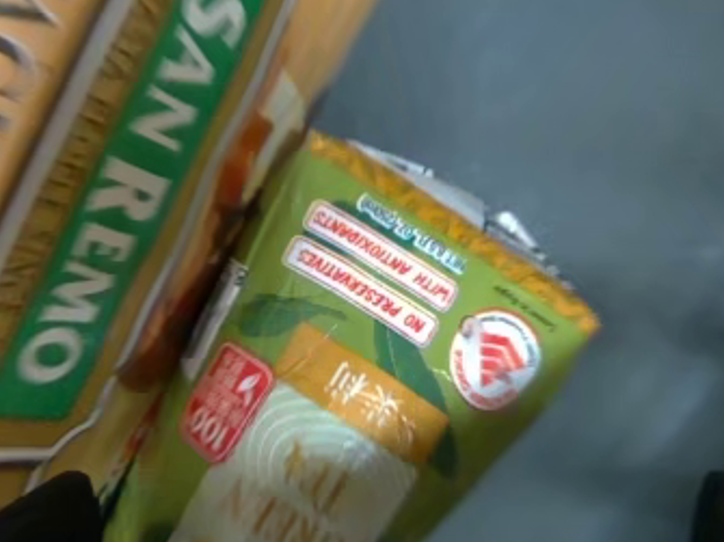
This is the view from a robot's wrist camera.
What depth would a depth sensor at the camera report for the spot at pixel <550, 206>?
Approximately 14.3 cm.
What depth would a depth sensor at the camera report for the spot at pixel <519, 208>?
Approximately 14.4 cm.
What depth would a depth sensor at the camera report for the spot at pixel <431, 346>?
Approximately 9.9 cm.
What depth would a depth sensor at the camera report for the spot at pixel <55, 128>?
Approximately 7.9 cm.
What depth would a depth sensor at the camera report for the spot at pixel <286, 508>?
Approximately 9.6 cm.
What depth would a depth sensor at the camera report for the spot at pixel <323, 329>?
Approximately 9.9 cm.
